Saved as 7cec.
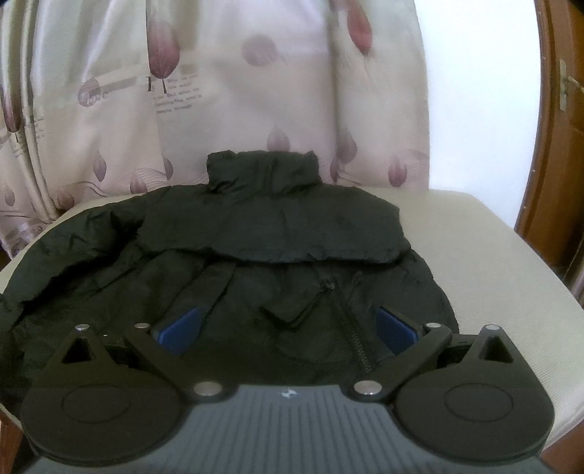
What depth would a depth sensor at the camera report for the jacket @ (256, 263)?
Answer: approx. 35.0 centimeters
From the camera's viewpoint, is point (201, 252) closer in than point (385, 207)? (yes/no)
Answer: yes
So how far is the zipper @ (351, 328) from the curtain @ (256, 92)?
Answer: approx. 52.7 centimeters
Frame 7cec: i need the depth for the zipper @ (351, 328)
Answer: approx. 27.4 centimeters
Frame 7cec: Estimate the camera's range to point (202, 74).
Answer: approx. 48.0 centimeters
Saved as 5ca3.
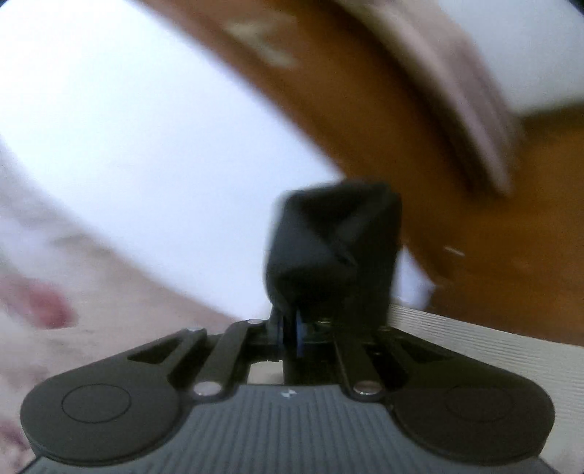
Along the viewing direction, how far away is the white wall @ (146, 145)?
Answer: approx. 43.3 centimeters
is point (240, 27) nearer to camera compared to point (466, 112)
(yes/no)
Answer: yes
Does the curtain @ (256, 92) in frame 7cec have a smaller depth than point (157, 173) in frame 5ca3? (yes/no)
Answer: no
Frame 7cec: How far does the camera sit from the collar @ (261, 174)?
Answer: approx. 55.0 centimeters
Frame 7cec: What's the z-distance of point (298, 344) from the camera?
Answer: approx. 25.9 centimeters
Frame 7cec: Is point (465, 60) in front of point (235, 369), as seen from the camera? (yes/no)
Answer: no
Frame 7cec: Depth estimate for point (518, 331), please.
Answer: approx. 26.1 centimeters
